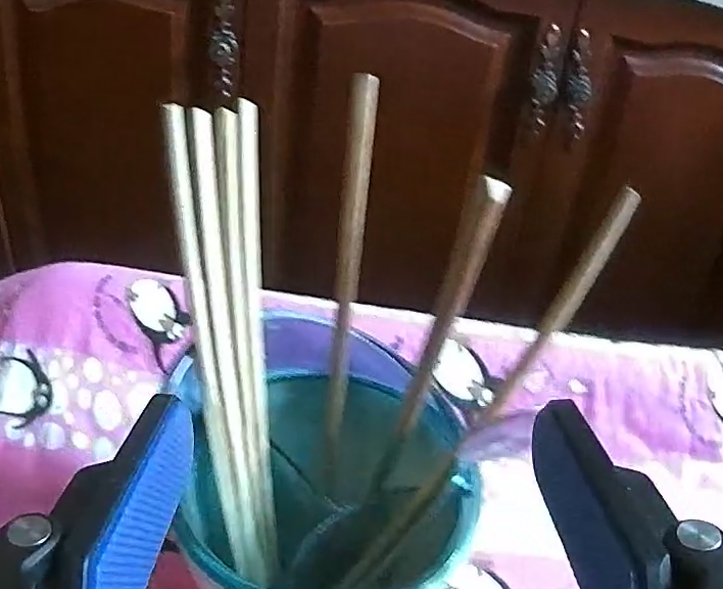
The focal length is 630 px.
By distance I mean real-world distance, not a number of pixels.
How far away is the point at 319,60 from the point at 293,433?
57.0cm

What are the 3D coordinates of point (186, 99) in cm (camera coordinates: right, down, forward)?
(-22.5, -24.7, 75.7)

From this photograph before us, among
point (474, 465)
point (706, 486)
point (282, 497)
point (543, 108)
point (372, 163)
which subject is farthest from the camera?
point (372, 163)

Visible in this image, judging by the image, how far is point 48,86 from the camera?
749mm

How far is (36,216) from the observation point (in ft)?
2.884

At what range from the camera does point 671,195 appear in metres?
0.798

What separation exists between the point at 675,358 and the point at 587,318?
1.879 ft

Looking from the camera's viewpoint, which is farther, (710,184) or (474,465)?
(710,184)

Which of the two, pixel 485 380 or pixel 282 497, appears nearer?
pixel 282 497

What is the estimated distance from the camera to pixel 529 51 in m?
0.697

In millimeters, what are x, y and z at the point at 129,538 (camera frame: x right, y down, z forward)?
(-36, 39, 89)

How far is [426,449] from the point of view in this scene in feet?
0.811

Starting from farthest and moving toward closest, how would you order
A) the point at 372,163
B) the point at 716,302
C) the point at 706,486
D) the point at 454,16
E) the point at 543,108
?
the point at 716,302 > the point at 372,163 > the point at 543,108 > the point at 454,16 > the point at 706,486

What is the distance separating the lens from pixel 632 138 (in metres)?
0.752

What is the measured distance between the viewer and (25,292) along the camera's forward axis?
0.384 m

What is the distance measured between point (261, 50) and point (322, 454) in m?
0.586

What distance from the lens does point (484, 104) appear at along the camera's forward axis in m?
0.743

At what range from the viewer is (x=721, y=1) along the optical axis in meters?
0.611

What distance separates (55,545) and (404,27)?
71.0 cm

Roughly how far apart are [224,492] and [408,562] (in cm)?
7.7

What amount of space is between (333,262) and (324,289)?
2.06 inches

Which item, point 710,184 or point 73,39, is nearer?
point 73,39

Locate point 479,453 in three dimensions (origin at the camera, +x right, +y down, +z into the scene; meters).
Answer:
(0.042, 0.057, 0.216)
